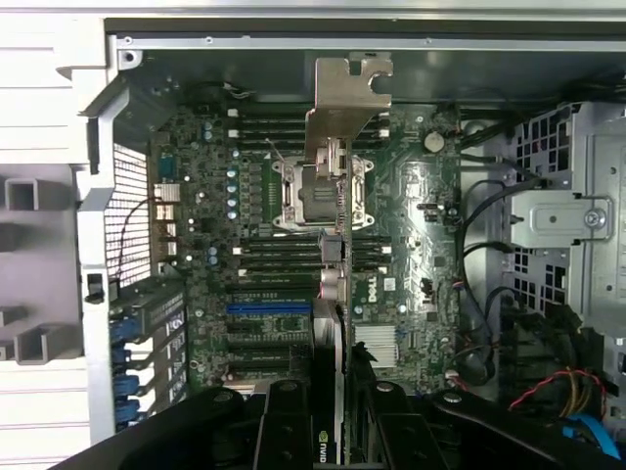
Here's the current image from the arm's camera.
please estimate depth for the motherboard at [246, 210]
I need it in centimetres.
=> Roughly 39 cm
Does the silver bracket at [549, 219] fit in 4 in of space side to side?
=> Yes
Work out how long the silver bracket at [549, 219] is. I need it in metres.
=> Roughly 0.09 m
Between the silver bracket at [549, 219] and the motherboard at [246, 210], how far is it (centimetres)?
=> Roughly 28 cm
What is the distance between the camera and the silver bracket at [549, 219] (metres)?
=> Roughly 0.32 m
